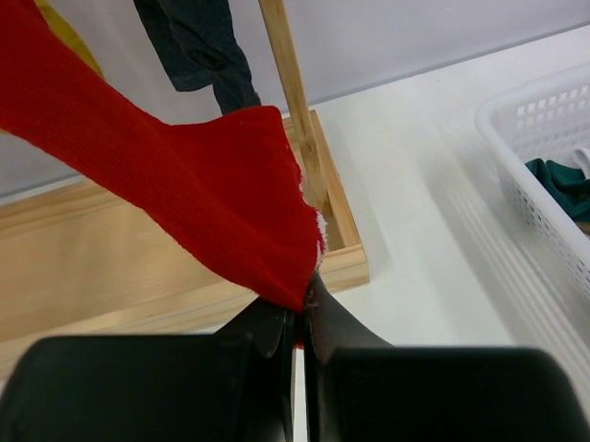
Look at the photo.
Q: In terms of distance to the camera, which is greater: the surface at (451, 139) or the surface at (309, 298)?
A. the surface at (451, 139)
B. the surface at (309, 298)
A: A.
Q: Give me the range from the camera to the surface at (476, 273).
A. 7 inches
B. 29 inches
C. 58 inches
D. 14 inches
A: D.
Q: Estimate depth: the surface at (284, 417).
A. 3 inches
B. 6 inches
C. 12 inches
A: A.
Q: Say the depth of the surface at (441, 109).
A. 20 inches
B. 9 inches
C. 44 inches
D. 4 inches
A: A.
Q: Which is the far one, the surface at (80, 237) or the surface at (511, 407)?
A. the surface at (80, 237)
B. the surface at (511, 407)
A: A.
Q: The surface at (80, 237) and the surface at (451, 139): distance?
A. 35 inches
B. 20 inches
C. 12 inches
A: B.
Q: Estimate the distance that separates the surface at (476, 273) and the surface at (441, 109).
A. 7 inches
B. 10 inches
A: B.
